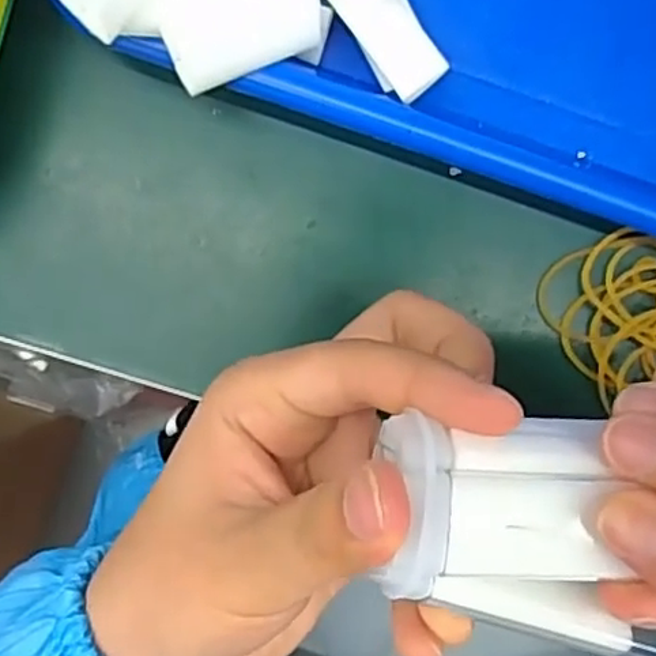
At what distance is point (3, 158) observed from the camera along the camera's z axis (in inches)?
11.17

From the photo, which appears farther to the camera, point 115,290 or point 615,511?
point 115,290

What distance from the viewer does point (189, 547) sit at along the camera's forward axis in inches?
7.72

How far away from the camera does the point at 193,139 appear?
0.935 ft

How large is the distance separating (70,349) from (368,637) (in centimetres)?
16.9

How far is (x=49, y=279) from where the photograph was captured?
11.46 inches

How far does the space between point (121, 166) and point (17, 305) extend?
0.06 m

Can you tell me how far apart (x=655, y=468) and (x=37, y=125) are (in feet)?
0.74

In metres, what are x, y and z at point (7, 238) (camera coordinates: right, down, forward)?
(-0.109, -0.030, 0.289)

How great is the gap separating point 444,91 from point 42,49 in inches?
5.23

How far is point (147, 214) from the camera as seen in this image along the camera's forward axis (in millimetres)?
289

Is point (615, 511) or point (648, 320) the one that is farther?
point (648, 320)

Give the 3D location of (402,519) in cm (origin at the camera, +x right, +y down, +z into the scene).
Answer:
(1.4, 3.6, 15.2)

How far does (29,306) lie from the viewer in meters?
0.29

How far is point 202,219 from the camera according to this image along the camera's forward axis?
0.949 ft

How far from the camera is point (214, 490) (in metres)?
0.20

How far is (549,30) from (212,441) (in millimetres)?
189

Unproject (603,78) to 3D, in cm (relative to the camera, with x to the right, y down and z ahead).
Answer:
(9.8, -8.8, 28.8)

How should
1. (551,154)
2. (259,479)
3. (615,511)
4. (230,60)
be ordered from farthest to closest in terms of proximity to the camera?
(551,154) > (230,60) > (259,479) > (615,511)

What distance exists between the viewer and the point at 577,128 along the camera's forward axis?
28.6 centimetres

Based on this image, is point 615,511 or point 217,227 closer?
point 615,511

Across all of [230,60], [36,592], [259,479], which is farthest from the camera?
[230,60]
